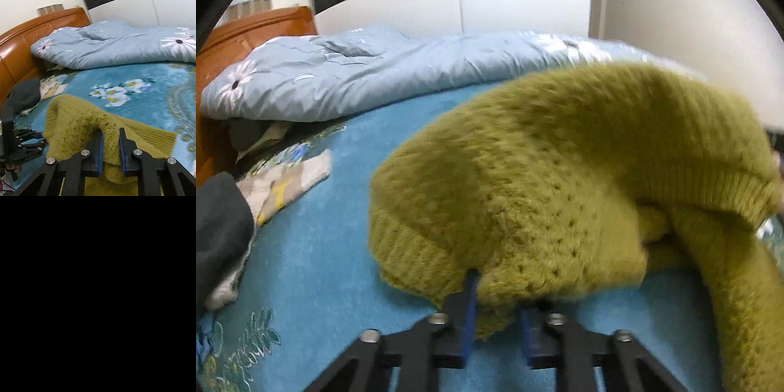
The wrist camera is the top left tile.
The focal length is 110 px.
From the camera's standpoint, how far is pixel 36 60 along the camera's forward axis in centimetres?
88.5

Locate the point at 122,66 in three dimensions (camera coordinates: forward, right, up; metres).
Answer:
(0.512, 0.117, 0.155)

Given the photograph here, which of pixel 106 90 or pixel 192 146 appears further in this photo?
pixel 106 90

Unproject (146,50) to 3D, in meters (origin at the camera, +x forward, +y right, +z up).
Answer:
(0.428, 0.210, 0.216)

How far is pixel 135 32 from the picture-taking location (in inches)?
32.62

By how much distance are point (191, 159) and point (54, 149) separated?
23.3 cm

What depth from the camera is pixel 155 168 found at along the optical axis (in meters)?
0.05

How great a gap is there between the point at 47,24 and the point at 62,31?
1.135 feet

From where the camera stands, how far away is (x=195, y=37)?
0.37m

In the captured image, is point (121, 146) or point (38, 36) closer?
point (121, 146)

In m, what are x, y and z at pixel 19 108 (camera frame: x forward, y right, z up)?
(0.502, -0.434, -0.054)

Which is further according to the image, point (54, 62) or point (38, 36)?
point (38, 36)

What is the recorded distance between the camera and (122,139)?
0.09 metres

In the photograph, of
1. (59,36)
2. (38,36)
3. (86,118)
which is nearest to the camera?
(86,118)

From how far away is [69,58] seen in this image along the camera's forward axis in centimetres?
67.3

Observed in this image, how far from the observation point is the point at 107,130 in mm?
104

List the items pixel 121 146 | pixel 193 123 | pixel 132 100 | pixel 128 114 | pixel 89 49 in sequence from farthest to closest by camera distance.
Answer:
pixel 89 49, pixel 132 100, pixel 128 114, pixel 193 123, pixel 121 146

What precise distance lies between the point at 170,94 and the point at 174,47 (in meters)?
0.24

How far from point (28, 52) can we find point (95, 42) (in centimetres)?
61.2

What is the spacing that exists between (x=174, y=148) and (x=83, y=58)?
0.63 metres

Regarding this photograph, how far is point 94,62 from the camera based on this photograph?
1.936ft

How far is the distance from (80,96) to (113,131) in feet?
1.16

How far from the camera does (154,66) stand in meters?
0.41
